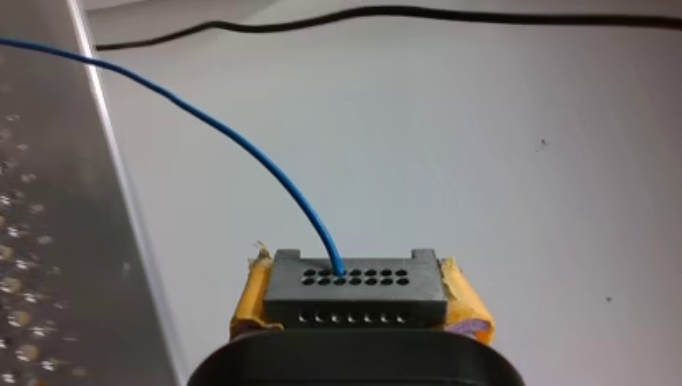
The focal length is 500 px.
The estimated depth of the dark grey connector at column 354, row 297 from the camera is 0.102 meters.
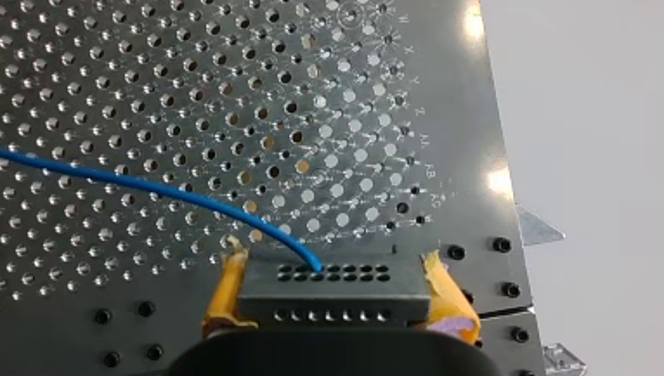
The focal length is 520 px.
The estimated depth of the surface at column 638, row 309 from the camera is 0.361 meters.
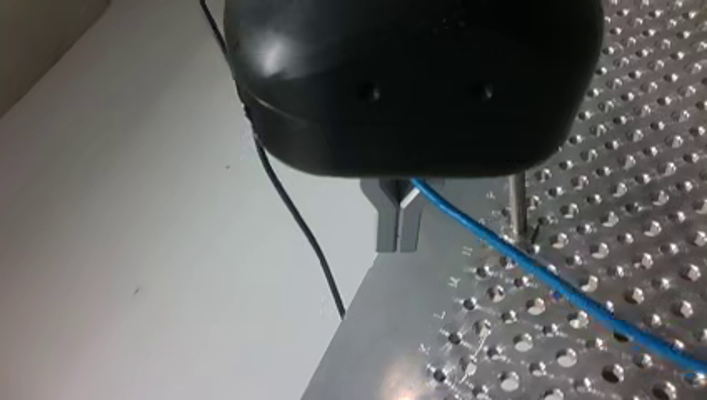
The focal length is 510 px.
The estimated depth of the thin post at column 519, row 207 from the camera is 0.258 meters.
